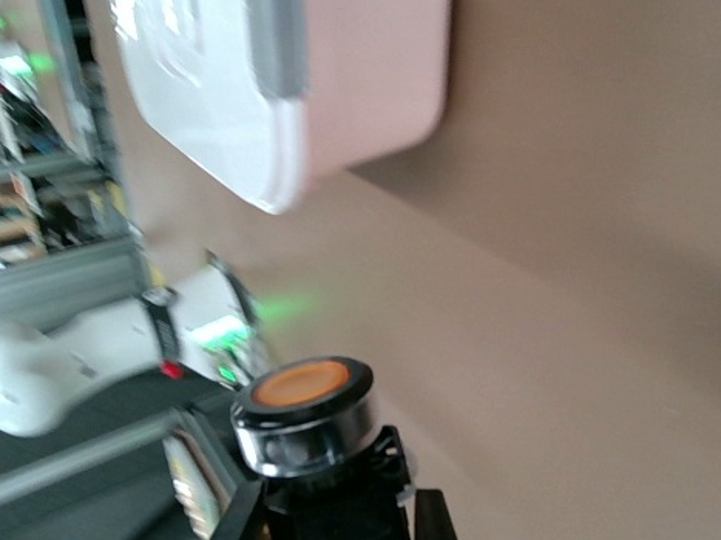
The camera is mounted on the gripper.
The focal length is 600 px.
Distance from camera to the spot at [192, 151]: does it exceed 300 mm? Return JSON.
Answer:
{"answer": true}
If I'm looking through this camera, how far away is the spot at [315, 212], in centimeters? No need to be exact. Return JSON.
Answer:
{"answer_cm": 69}
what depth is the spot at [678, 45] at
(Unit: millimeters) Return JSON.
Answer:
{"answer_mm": 294}
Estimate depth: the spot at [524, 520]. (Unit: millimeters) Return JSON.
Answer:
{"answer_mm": 509}
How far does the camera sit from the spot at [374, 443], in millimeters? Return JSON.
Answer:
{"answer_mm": 145}
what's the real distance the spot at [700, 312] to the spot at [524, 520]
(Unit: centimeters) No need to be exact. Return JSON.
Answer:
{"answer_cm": 28}
